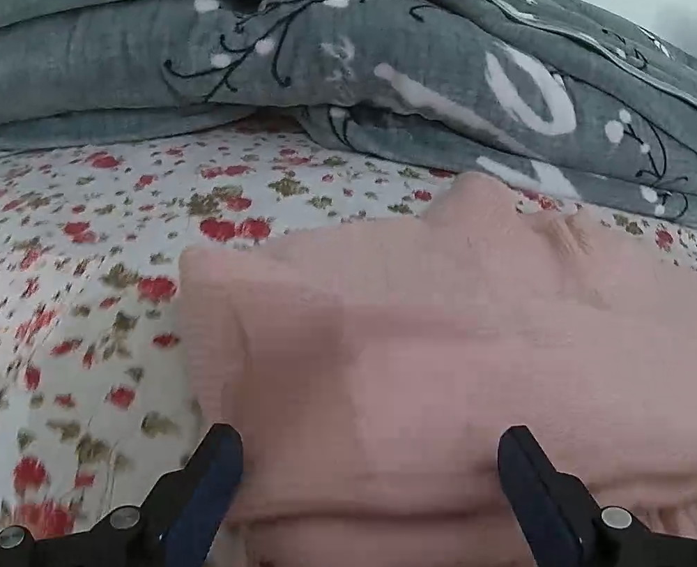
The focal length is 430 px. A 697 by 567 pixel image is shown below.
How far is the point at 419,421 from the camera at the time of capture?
11.7 centimetres

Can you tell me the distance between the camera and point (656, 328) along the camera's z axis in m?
0.17

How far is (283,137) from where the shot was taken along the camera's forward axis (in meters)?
0.36

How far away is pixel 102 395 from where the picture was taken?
0.14m

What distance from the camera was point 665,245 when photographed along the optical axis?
1.032 ft

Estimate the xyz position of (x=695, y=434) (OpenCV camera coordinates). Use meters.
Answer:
(0.134, 0.055, 0.118)

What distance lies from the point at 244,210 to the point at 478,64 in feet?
0.68

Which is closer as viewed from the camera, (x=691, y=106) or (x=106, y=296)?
(x=106, y=296)

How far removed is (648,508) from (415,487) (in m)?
0.09

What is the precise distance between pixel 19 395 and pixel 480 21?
0.40m

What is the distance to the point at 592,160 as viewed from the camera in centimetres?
32.8

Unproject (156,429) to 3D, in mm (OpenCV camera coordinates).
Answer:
(-67, 49, 132)

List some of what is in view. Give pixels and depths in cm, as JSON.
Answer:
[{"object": "pink knit sweater", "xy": [489, 394], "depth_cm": 12.6}, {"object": "grey blanket", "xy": [308, 45], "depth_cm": 28.1}]

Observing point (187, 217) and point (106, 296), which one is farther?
point (187, 217)

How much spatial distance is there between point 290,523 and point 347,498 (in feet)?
0.05

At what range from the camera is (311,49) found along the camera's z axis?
0.28 metres

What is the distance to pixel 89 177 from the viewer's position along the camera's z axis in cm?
27.5

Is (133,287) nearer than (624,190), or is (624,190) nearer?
(133,287)
